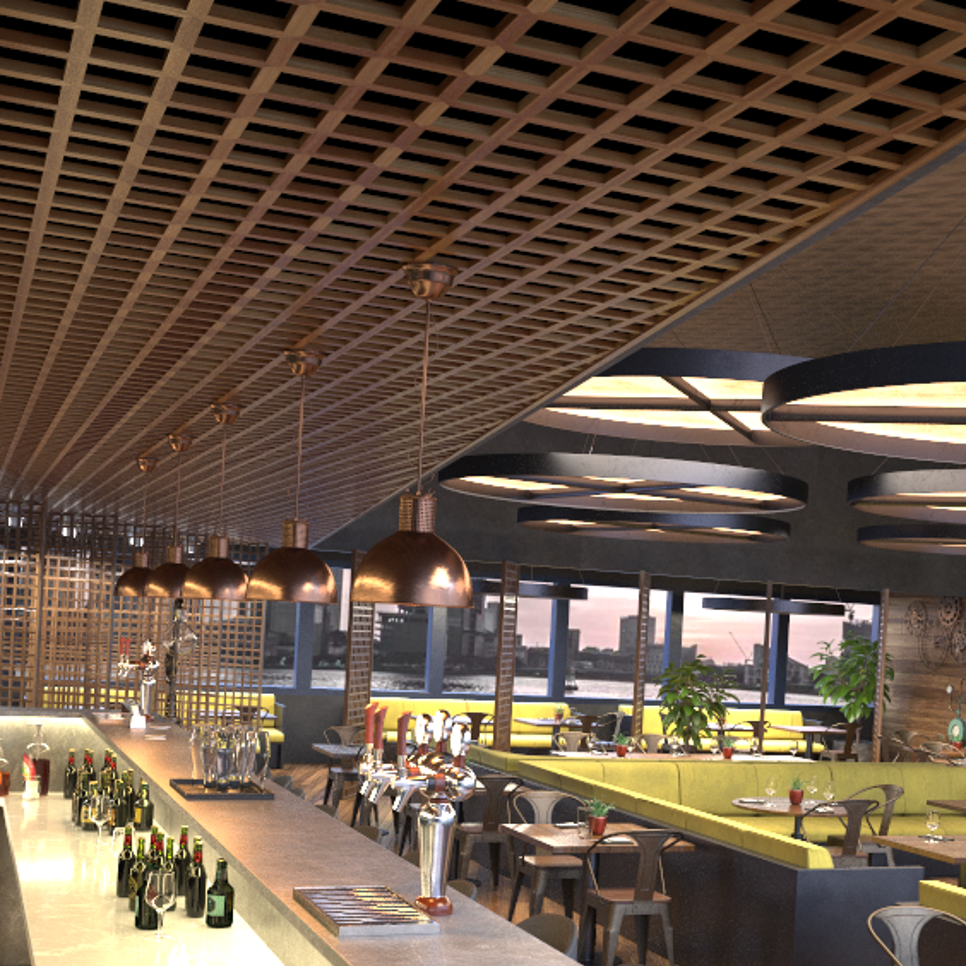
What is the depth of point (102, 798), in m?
7.133
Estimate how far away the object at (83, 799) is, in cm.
711.5
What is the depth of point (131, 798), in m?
7.305
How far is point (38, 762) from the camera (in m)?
8.024
